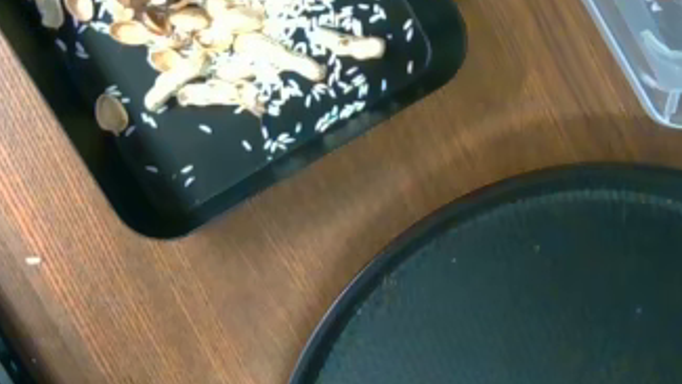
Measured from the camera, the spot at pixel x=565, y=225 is 0.370 m away.
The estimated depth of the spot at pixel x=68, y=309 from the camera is 0.361 m.
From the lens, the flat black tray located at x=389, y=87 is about 0.360 m away.
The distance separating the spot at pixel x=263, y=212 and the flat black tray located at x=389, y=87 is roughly 0.094 m.
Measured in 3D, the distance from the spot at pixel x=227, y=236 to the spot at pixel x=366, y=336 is 0.092 m.
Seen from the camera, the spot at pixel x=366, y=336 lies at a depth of 0.369 m.
